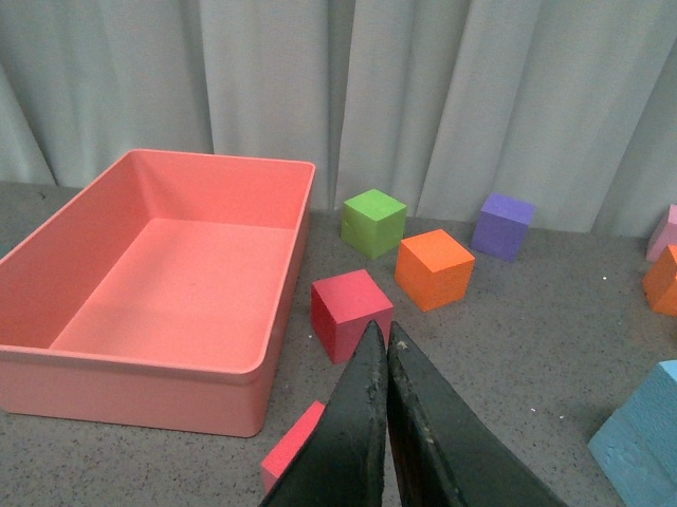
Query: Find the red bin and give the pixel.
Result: (x=159, y=286)
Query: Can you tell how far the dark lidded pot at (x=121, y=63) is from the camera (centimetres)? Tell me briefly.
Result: I can't find the dark lidded pot in this picture.
